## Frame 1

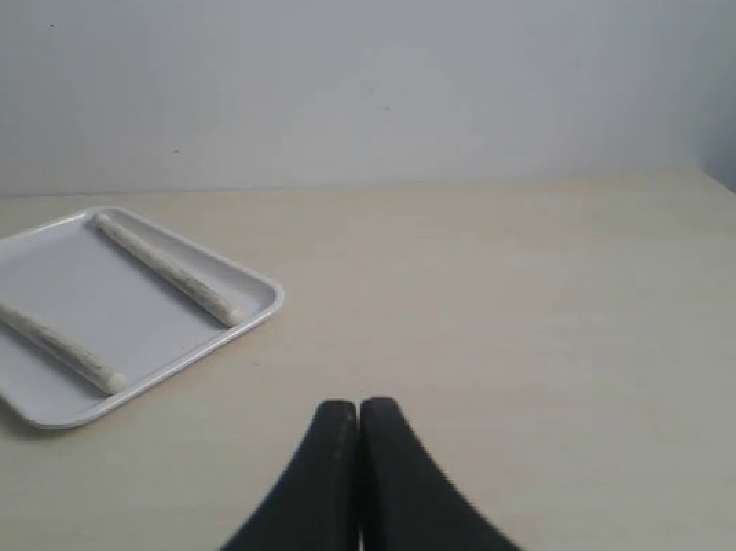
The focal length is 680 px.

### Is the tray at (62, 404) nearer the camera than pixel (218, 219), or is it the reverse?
The tray at (62, 404)

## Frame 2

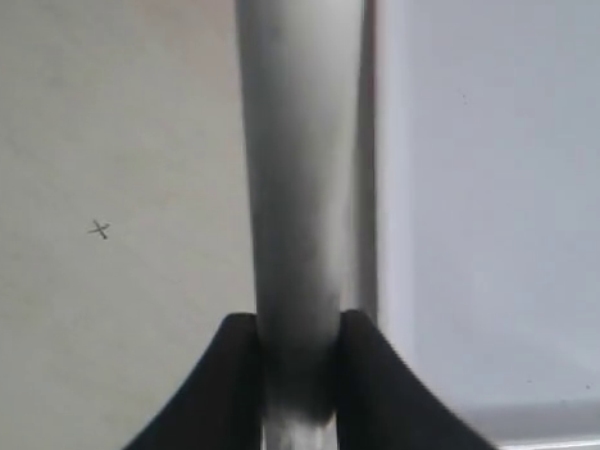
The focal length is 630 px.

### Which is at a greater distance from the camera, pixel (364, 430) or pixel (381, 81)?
Pixel (381, 81)

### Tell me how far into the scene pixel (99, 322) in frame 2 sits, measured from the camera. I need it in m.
About 0.286 m

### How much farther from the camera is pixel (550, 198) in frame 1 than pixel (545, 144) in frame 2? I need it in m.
0.368 m

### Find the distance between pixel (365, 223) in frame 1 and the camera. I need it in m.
About 0.623 m

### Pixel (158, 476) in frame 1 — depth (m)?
About 0.361 m

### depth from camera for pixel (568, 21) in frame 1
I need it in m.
About 0.627 m

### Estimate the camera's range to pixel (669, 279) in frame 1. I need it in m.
About 0.540 m

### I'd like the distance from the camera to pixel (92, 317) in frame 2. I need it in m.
About 0.285 m

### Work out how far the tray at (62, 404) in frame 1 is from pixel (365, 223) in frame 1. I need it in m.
About 0.309 m

